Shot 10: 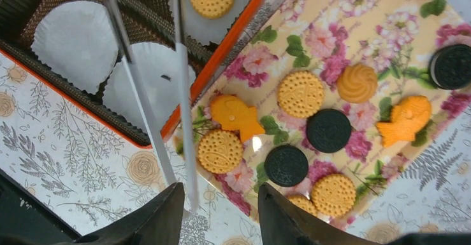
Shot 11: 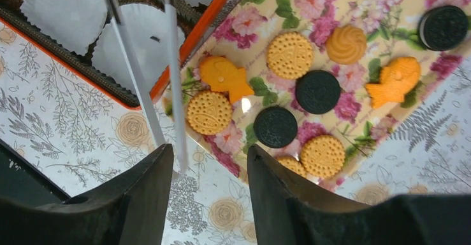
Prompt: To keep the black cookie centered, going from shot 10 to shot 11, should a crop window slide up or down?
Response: up

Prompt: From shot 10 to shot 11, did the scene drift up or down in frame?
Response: up

